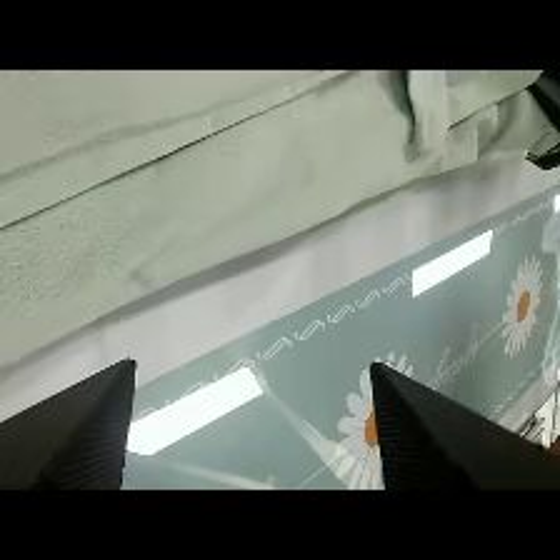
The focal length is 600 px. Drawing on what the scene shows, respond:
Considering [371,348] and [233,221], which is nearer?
[233,221]

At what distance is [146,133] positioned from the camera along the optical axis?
273 mm

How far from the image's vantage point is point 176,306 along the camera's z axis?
0.31 metres

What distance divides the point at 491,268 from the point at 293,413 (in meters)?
0.31

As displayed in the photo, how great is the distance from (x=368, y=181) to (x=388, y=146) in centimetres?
3.3

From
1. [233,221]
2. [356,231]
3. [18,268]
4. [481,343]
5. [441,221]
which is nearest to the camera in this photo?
[18,268]

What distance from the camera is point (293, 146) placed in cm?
35.0

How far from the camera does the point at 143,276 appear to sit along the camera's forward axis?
287 millimetres

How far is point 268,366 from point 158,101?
0.17 meters

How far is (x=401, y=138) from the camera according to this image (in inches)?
17.14

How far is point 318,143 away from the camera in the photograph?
1.204 feet

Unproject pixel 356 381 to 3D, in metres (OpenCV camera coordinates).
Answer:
(0.072, 0.069, 0.452)

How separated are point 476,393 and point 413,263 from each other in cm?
22.7

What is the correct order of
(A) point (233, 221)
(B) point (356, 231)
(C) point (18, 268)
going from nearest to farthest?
(C) point (18, 268) < (A) point (233, 221) < (B) point (356, 231)

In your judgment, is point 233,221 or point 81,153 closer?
point 81,153

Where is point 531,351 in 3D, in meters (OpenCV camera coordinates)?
(0.338, 0.077, 0.750)

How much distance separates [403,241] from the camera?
46.7cm

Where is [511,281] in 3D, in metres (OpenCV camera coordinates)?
(0.272, -0.009, 0.654)

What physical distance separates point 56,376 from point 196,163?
12.1 centimetres

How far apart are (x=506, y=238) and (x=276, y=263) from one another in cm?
36.1

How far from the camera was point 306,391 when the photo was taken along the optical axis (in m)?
0.41

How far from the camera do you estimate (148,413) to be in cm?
30.5
